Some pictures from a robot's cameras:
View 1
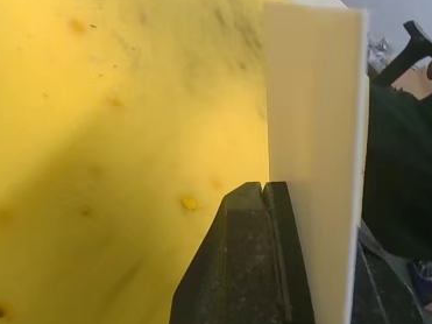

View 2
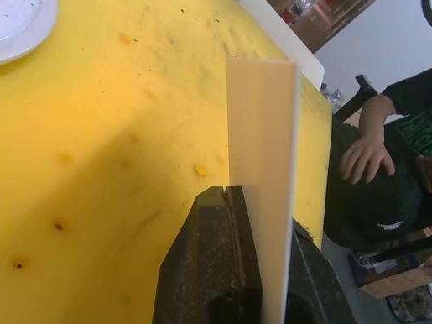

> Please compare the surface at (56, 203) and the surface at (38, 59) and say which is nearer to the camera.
the surface at (56, 203)
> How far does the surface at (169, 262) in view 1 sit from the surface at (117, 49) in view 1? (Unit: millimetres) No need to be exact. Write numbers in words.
ninety-two millimetres
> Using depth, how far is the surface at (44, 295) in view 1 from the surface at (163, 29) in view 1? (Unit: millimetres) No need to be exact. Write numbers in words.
one hundred forty-three millimetres
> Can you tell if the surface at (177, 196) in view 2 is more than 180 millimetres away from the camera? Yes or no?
no
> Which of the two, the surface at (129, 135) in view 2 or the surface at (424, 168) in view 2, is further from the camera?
the surface at (424, 168) in view 2
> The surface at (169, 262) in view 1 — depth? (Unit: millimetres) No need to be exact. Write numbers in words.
one hundred forty-two millimetres
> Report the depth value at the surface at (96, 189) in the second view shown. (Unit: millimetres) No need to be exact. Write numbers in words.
one hundred nine millimetres
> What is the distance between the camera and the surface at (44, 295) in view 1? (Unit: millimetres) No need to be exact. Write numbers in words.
one hundred eleven millimetres
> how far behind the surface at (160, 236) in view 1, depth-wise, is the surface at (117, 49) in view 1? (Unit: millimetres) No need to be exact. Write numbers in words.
forty-one millimetres
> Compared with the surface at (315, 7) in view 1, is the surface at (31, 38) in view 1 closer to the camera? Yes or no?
no
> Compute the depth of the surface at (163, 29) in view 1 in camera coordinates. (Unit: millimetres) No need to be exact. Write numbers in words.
two hundred seventeen millimetres
